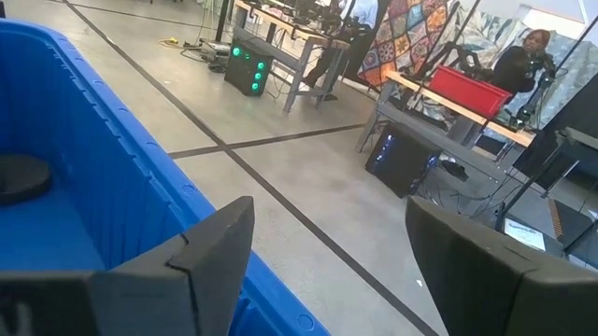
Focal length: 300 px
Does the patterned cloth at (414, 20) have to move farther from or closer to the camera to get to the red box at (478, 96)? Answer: Closer
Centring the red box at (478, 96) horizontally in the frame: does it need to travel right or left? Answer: Left
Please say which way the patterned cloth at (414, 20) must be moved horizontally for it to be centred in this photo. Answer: Left
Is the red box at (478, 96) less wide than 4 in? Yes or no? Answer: No
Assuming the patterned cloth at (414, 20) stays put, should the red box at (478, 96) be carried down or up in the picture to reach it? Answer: Up
